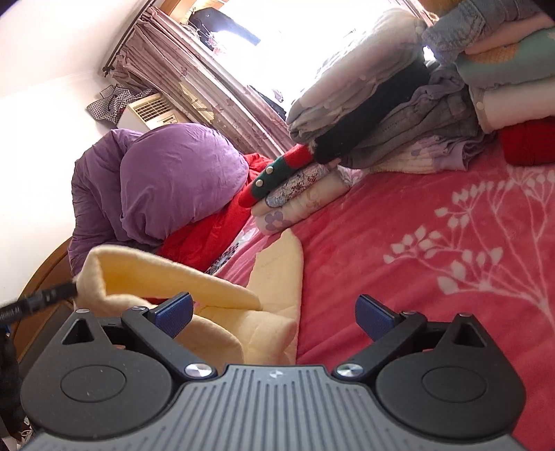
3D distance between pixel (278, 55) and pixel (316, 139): 3112 millimeters
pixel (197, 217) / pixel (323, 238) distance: 472 millimeters
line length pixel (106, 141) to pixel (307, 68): 2878 millimeters
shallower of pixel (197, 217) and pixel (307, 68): pixel (197, 217)
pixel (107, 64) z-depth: 1845 millimeters
